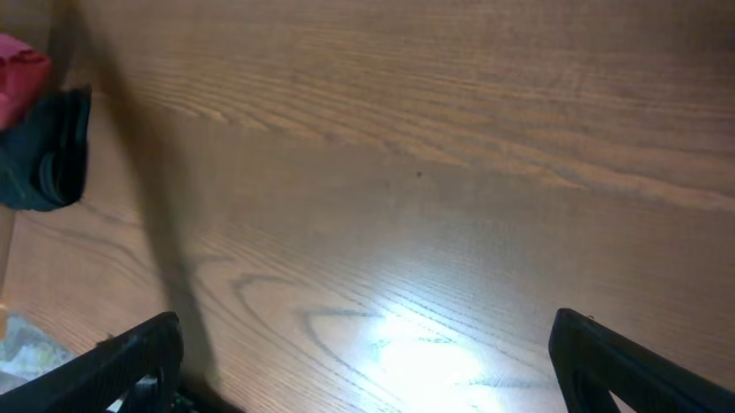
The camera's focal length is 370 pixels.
Kindly provide the distance between the surface at 329,201 and the surface at 350,174. Report lengths in centimeters. Tell me briefly.
They're about 4.3 cm apart.

Who's closer to the camera, the surface at 132,29 or the surface at 577,283? Tell me briefly.
That's the surface at 577,283.

Which sits in front relative to the camera, the surface at 476,179 or the surface at 350,174? Tell me briefly.
It looks like the surface at 476,179 is nearer.

I'd like the distance from the camera to the surface at 79,279. Report lengths in centimeters. Tell me briefly.
Estimated at 65.6 cm.

How far into the scene is the surface at 326,242, counting from the camera? Report lengths in centimeters. Tell me briefly.
Close to 45.1 cm.

